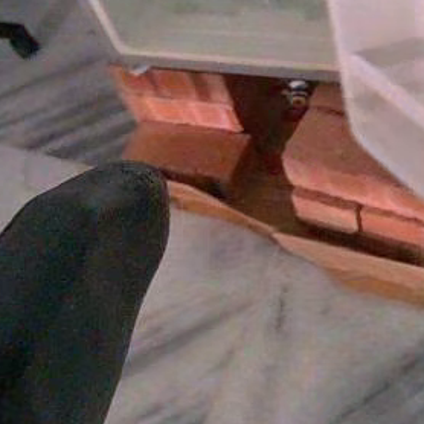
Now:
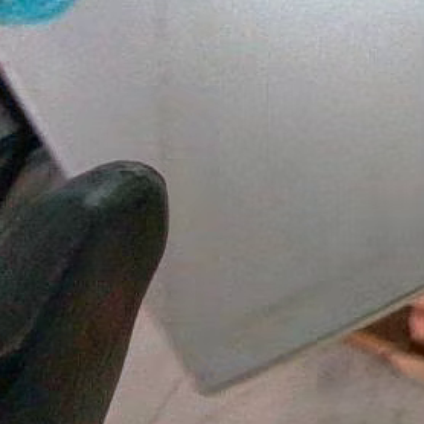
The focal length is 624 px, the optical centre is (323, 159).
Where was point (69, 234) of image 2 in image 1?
on the gripper
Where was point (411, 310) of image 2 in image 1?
[293, 190]
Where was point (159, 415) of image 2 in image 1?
hidden
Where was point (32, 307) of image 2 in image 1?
on the gripper
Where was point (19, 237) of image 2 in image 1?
on the gripper
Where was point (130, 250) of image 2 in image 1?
on the gripper
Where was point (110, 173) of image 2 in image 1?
on the gripper
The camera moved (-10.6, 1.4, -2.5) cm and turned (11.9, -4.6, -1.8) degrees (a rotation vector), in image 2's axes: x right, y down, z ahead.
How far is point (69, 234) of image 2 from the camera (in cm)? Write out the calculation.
Match in image 1: it moves with the camera, so can't triangulate
Depth ≈ 7.1 cm
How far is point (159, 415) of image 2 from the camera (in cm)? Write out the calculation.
Match in image 1: hidden, so can't triangulate
Depth ≈ 96.9 cm
